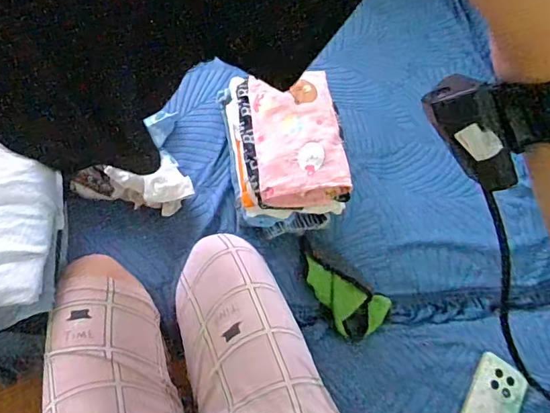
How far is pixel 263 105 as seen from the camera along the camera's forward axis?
29.69 inches

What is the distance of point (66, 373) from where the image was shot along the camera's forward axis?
0.580 m

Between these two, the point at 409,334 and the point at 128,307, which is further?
the point at 409,334

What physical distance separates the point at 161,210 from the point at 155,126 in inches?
6.58

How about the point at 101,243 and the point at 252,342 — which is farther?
the point at 101,243

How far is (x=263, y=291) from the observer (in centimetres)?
69.2

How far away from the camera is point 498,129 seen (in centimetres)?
29.1

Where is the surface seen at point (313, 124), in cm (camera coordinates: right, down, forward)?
(5.5, -13.0, 73.8)

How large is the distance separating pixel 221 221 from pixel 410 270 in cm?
34.5

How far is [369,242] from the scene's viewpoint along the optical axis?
34.66 inches

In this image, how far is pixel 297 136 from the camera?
71.8 centimetres

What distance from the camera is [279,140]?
28.23 inches

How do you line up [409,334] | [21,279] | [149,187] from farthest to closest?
[409,334] > [149,187] > [21,279]

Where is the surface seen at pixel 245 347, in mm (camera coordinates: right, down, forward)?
(-45, 185, 640)

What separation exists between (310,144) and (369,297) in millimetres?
294

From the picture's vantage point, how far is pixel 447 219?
0.931m

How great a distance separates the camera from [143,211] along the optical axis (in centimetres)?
81.4

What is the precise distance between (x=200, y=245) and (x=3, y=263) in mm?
301

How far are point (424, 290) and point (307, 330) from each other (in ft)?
0.730

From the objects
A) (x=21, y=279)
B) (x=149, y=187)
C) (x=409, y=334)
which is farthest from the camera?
(x=409, y=334)

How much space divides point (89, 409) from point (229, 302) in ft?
0.740

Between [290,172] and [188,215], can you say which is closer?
[290,172]

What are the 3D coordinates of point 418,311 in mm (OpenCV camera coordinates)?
(234, 174, 875)
